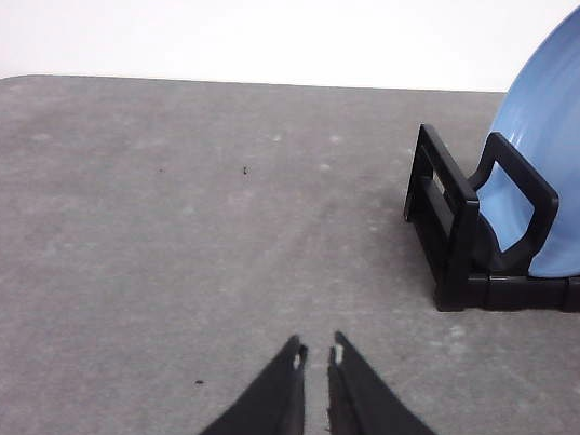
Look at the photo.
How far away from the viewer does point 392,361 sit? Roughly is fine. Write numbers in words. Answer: two hundred sixty-nine millimetres
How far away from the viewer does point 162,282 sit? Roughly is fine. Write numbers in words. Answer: three hundred twenty-six millimetres
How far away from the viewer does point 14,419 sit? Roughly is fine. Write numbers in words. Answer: two hundred thirty-six millimetres
